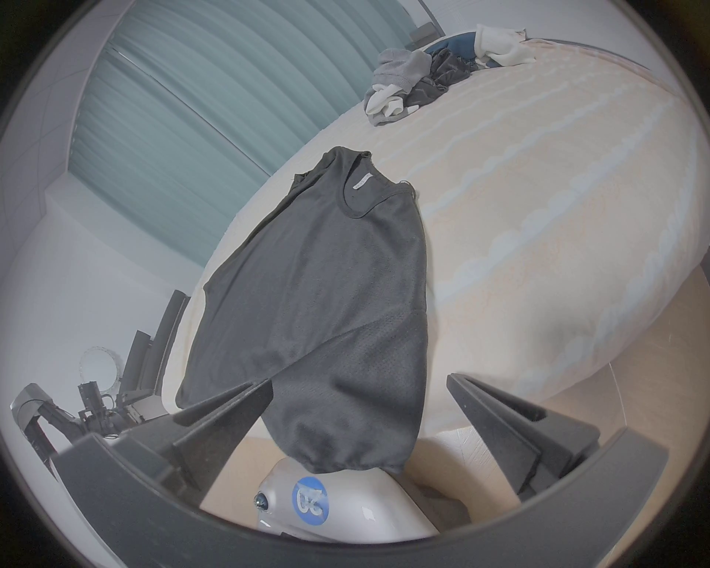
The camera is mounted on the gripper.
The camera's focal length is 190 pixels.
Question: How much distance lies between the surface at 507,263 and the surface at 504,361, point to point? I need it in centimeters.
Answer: roughly 6 cm

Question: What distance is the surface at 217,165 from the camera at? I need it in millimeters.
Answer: roughly 1287 mm

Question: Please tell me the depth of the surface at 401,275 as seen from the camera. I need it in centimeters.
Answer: roughly 13 cm

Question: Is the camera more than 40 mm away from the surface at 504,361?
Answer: yes

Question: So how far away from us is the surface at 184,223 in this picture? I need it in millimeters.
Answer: roughly 1639 mm

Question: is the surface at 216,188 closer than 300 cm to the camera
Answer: yes

